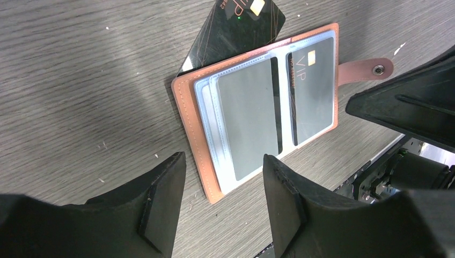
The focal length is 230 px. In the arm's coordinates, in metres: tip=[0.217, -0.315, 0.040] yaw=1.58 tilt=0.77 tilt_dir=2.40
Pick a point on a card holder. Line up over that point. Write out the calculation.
Card holder: pixel (236, 96)
Going straight down, the gripper lands at: (208, 148)
Gap right in the picture ≈ 0.022 m
Gap up in the picture ≈ 0.035 m
Picture right, in the arm's axes = (cos(yaw), sin(yaw)) = (cos(1.58), sin(1.58)) = (-0.009, 1.000)
Picture up, in the arm's axes = (-sin(yaw), cos(yaw)) = (-1.000, -0.009)
Move = gap right × picture right + gap up × picture up = 0.022 × (-0.009, 1.000) + 0.035 × (-1.000, -0.009) = (-0.035, 0.022) m
New position = tip + move = (0.217, -0.315) + (-0.035, 0.022) = (0.182, -0.293) m
Length of the move = √((-0.035)² + 0.022²) = 0.041 m
Lined up already (within 0.02 m)? 0.041 ≥ 0.02, so no
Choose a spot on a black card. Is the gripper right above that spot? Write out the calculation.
Black card: pixel (243, 23)
Going straight down, the gripper lands at: (208, 148)
Gap right in the picture ≈ 0.032 m
Gap up in the picture ≈ 0.083 m
Picture right, in the arm's axes = (cos(yaw), sin(yaw)) = (cos(1.58), sin(1.58)) = (-0.009, 1.000)
Picture up, in the arm's axes = (-sin(yaw), cos(yaw)) = (-1.000, -0.009)
Move = gap right × picture right + gap up × picture up = 0.032 × (-0.009, 1.000) + 0.083 × (-1.000, -0.009) = (-0.083, 0.031) m
New position = tip + move = (0.217, -0.315) + (-0.083, 0.031) = (0.134, -0.284) m
Length of the move = √((-0.083)² + 0.031²) = 0.089 m
Lined up (within 0.02 m)? 0.089 ≥ 0.02, so no
